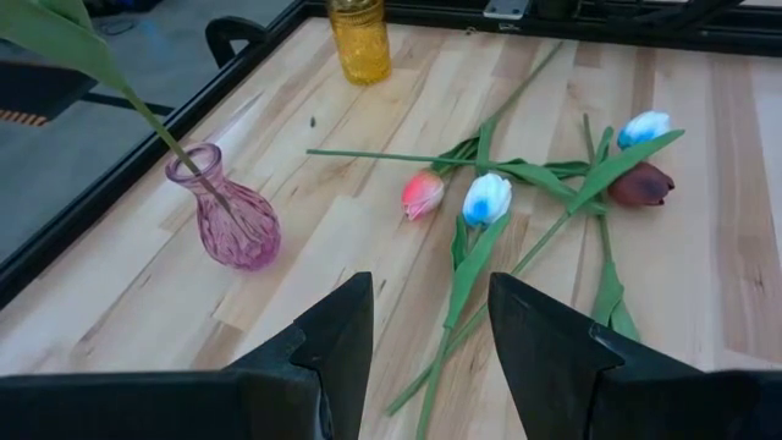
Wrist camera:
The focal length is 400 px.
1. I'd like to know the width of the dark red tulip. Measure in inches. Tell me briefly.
Looks like 1.4 inches.
